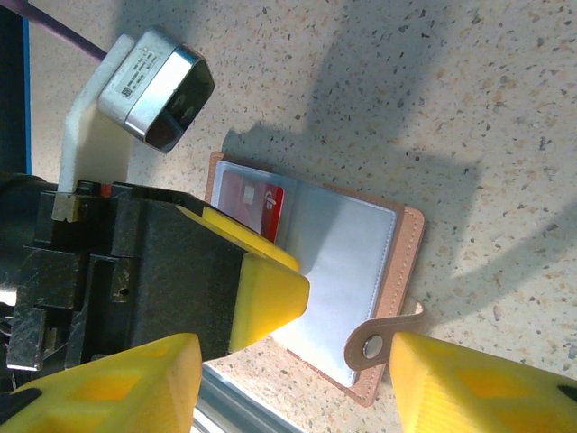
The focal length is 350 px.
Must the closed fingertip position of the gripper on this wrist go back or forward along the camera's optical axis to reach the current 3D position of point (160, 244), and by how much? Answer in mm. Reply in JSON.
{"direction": "forward", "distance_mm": 26}

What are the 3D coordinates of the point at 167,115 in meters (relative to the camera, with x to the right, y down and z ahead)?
(-0.050, -0.043, 0.144)

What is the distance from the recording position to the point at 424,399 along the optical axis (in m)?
0.072

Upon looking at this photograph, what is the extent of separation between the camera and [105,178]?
152 millimetres

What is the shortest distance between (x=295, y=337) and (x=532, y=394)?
6.36 inches

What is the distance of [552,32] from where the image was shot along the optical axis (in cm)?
12.7

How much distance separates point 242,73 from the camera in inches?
9.23

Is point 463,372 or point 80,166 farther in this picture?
point 80,166

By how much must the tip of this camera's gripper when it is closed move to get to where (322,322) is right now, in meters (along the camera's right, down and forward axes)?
(0.017, 0.022, 0.101)

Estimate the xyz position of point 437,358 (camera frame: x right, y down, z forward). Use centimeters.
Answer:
(3.1, 2.9, 7.4)

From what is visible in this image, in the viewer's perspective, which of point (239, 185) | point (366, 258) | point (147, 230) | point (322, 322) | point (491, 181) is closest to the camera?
point (147, 230)

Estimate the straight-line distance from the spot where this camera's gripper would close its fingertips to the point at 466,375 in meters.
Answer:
0.041

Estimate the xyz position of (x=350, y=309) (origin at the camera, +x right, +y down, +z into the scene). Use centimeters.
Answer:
(3.1, 4.6, 18.2)

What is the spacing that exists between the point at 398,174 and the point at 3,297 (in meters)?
0.175

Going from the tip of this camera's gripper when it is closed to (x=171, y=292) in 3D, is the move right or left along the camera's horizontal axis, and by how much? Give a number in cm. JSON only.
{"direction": "left", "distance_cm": 4.1}

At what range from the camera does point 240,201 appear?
225 millimetres

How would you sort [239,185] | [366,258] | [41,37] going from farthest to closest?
[41,37]
[239,185]
[366,258]

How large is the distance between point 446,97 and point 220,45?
166 mm

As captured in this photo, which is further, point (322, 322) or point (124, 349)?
point (322, 322)

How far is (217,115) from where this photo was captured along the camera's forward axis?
25.4cm

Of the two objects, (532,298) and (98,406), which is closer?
(98,406)

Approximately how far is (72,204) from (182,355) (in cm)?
7.5

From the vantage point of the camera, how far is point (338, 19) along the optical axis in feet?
0.606

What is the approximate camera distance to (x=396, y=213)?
0.168 metres

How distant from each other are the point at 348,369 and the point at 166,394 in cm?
14.0

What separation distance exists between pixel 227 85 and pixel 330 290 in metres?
0.157

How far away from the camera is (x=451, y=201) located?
15.3 centimetres
